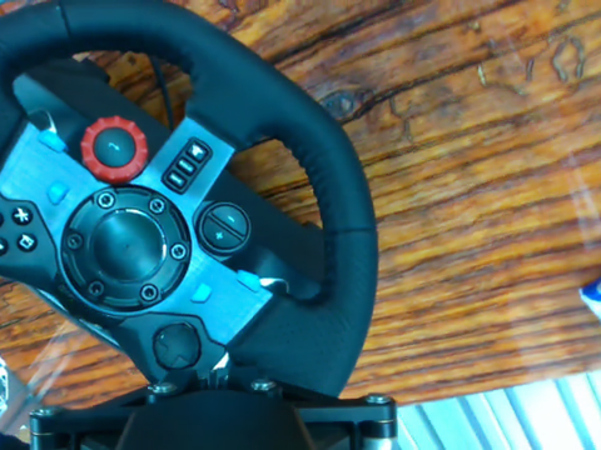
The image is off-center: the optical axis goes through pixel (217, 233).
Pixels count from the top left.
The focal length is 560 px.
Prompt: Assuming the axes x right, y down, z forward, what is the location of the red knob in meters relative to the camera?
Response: [-0.056, -0.050, 0.307]

